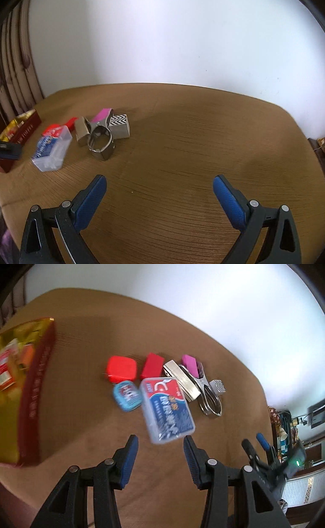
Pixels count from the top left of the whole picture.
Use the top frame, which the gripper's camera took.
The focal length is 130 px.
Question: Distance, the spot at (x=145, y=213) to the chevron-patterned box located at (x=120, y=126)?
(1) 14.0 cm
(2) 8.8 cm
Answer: 1

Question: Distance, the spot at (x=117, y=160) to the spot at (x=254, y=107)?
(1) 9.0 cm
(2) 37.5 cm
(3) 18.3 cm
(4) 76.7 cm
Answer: 2

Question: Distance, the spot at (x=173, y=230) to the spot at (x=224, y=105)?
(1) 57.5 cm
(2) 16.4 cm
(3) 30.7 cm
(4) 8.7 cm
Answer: 3

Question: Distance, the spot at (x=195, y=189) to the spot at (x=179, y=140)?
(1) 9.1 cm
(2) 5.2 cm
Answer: 1

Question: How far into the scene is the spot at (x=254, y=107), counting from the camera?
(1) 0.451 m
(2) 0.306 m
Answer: 2

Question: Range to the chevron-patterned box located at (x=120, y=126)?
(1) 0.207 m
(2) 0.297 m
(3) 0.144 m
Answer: 1

